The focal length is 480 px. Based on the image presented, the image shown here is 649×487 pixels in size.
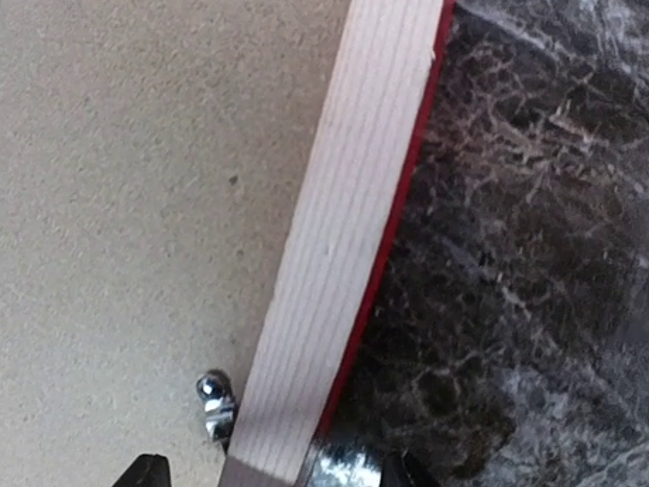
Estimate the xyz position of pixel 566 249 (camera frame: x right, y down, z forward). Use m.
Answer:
(0.049, 0.001, 0.091)

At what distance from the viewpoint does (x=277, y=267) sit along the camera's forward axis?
10.1cm

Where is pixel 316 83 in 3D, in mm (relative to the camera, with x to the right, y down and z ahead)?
(-1, -33, 95)

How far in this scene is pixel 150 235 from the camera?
10.8 centimetres

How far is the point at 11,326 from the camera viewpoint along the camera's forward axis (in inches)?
4.88

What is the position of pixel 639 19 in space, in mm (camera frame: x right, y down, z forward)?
(68, -46, 80)

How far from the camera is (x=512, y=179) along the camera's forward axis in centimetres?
9.2

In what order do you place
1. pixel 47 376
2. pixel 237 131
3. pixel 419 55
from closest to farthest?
pixel 419 55 → pixel 237 131 → pixel 47 376

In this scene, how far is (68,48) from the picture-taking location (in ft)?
0.362

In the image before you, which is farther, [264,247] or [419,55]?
[264,247]

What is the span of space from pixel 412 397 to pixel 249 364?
0.121 feet

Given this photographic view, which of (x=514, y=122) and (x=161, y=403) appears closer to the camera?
(x=514, y=122)

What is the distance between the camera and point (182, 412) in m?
0.110

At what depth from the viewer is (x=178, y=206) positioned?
0.345 feet

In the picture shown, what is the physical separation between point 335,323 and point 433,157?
39mm

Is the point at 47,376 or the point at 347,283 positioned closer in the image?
the point at 347,283

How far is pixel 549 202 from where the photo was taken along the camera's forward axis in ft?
0.298

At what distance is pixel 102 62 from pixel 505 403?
12.5 centimetres

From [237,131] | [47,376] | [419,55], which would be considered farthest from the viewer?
[47,376]

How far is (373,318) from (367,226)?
0.096 feet

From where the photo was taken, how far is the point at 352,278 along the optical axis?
83 mm

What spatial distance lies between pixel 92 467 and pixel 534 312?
0.125m

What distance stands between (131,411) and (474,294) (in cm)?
8.9
